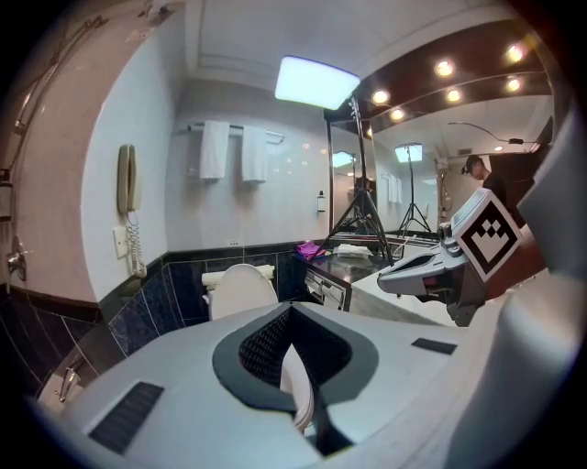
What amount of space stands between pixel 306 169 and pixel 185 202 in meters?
0.854

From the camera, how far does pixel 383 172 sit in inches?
44.52

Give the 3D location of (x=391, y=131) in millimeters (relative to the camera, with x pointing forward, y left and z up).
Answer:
(1021, -1004, 1025)

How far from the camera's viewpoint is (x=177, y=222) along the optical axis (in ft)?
2.172

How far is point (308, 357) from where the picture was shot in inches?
3.13

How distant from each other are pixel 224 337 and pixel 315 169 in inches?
45.29

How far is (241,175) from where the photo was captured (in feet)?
2.436

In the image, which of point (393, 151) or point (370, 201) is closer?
point (370, 201)

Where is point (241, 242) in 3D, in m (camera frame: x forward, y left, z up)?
(0.844, 0.310, -0.056)

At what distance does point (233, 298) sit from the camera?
0.641m

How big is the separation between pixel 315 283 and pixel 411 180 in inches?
53.00

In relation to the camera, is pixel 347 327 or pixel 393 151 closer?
pixel 347 327

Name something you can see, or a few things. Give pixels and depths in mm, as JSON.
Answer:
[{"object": "raised lid", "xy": [241, 289], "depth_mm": 667}]

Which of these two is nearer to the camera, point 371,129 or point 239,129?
point 239,129

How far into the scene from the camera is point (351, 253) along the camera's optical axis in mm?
907

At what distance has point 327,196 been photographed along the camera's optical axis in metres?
1.115

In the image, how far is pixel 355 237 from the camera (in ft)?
3.508

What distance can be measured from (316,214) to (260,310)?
1.032 metres
